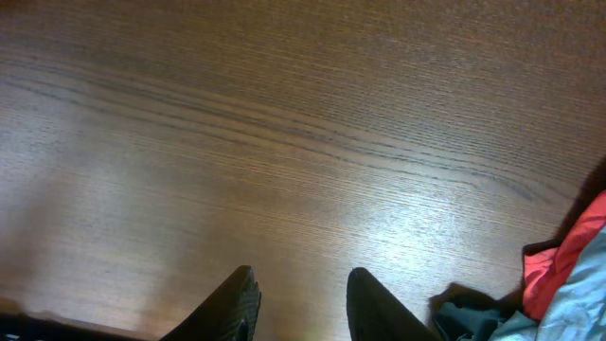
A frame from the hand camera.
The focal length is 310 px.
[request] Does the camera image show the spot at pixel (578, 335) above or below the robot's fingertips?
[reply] Below.
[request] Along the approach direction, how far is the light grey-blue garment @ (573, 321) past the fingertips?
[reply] 11.6 centimeters.
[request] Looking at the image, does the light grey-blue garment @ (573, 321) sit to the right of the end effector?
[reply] Yes.
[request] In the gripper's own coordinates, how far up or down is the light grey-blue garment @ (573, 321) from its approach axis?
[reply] Down 15.7 centimeters.
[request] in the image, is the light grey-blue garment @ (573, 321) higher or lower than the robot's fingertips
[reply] Lower.
